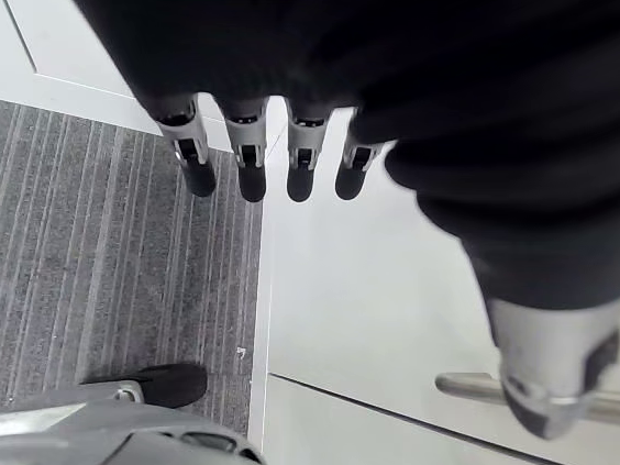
Prompt: Is the camera closer to the spot at pixel <447, 277> than to the spot at pixel <388, 342>? (Y/N)
Response: Y

Prompt: Can you tell how far the spot at pixel <617, 82> is from the camera? Roughly is fine. Tell me briefly.
Response: In camera coordinates, the spot at pixel <617, 82> has a depth of 5 centimetres.

Prompt: Estimate how far from the lens the cabinet door near <363, 312> is. Roughly is fine. Tell me briefly.
Response: Seen from the camera, the cabinet door near <363, 312> lies at a depth of 37 centimetres.

